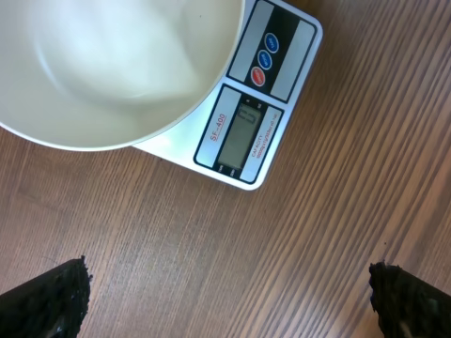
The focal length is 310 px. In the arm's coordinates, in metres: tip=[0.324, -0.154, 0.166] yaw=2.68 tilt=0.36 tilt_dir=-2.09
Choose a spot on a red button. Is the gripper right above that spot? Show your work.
Red button: pixel (258, 78)
Spot straight below the gripper: (233, 189)
Offset right in the picture: about 0.020 m
Offset up in the picture: about 0.094 m
Picture right, in the arm's axes = (cos(yaw), sin(yaw)) = (cos(2.68), sin(2.68)) = (-0.895, 0.445)
Picture up, in the arm's axes = (-sin(yaw), cos(yaw)) = (-0.445, -0.895)
Move = offset right * picture right + offset up * picture up = 0.020 * (-0.895, 0.445) + 0.094 * (-0.445, -0.895) = (-0.060, -0.075) m
Target = tip + move = (0.324, -0.154) + (-0.060, -0.075) = (0.264, -0.229) m
Length of the move = sqrt((-0.060)^2 + (-0.075)^2) = 0.096 m
Lined up (within 0.02 m)? 0.096 >= 0.02, so no
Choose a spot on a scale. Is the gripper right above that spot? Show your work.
Scale: pixel (223, 142)
Spot straight below the gripper: (233, 189)
Offset right in the picture: about -0.008 m
Offset up in the picture: about 0.042 m
Picture right, in the arm's axes = (cos(yaw), sin(yaw)) = (cos(2.68), sin(2.68)) = (-0.895, 0.445)
Picture up, in the arm's axes = (-sin(yaw), cos(yaw)) = (-0.445, -0.895)
Move = offset right * picture right + offset up * picture up = -0.008 * (-0.895, 0.445) + 0.042 * (-0.445, -0.895) = (-0.012, -0.041) m
Target = tip + move = (0.324, -0.154) + (-0.012, -0.041) = (0.312, -0.195) m
Length of the move = sqrt((-0.012)^2 + (-0.041)^2) = 0.043 m
Lined up (within 0.02 m)? 0.043 >= 0.02, so no
